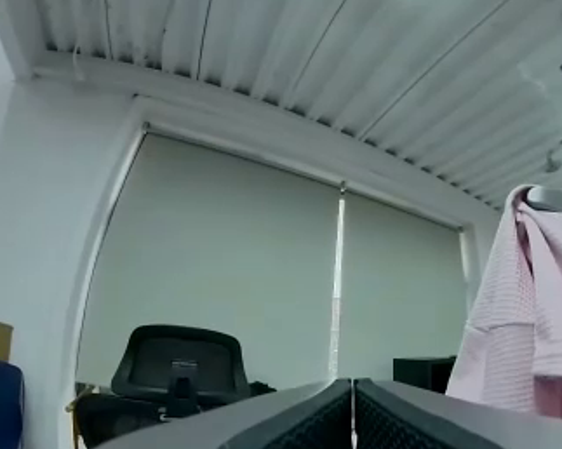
Question: Is the point at 449,260 nearer to the camera than the point at 138,157, or the other way round?
(A) the point at 138,157 (B) the point at 449,260
Answer: A

Question: Is the point at 235,98 nearer to the camera than the point at 202,336, or the other way round?
(A) the point at 235,98 (B) the point at 202,336
Answer: B

Question: Is the point at 453,183 nearer to the camera than the point at 378,20, or the other way round?
(A) the point at 453,183 (B) the point at 378,20
Answer: B

Question: What depth would a depth sensor at the camera report for the point at 423,230?
(A) 0.78 metres (B) 0.43 metres (C) 1.43 metres (D) 2.61 metres
Answer: D

Question: distance the point at 449,260 and the point at 453,183
(A) 2.25 metres (B) 3.52 metres (C) 0.91 metres (D) 1.43 metres
Answer: C

